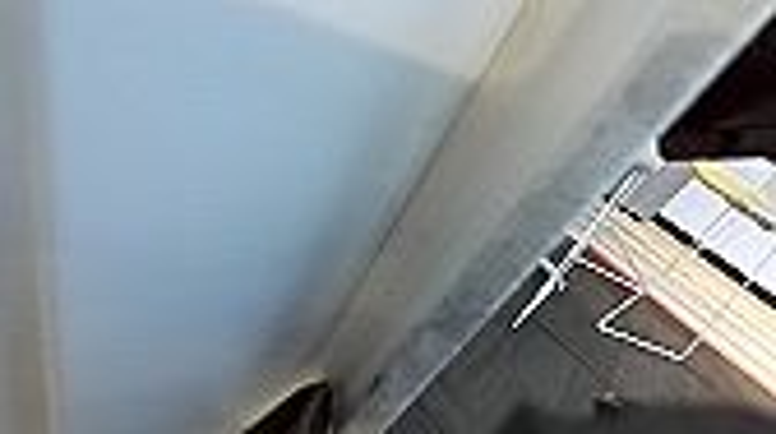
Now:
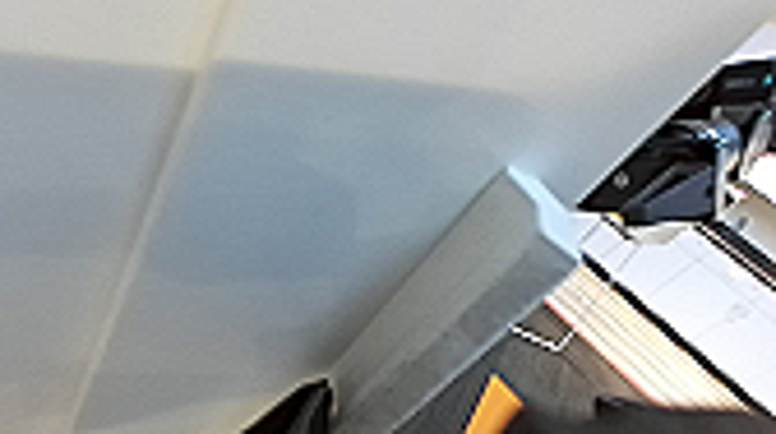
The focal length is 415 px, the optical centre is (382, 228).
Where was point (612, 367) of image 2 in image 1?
[752, 381]
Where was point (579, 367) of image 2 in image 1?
[709, 380]
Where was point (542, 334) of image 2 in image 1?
[662, 343]
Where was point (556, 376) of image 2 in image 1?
[683, 391]
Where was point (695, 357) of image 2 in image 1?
out of view
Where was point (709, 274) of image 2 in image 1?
out of view
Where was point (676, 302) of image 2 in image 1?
out of view
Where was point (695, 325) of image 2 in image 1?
out of view
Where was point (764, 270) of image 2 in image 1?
out of view
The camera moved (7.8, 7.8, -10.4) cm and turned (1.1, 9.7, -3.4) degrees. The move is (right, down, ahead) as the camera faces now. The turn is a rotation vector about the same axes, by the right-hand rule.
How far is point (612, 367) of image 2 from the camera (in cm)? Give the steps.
Same point in image 1: (752, 381)
Lens distortion: small
With the camera's turn undone = (752, 381) rotated by (-1.1, -9.7, 3.4) degrees = (635, 389)
Disparity in x = 635 - 612 = 23 px
Pixels from centre = 635 - 382 = 253 px
Depth = (focal length * move right - pixels from centre * move ahead) / disparity = (415 * 7.8 - 253 * (-10.4)) / 23 = (3237 - (-2631.2)) / 23 = 5868.2 / 23 = 255.1 cm
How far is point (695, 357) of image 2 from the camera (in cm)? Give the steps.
Same point in image 1: out of view, so can't triangulate
Estimated depth ≈ 340.7 cm
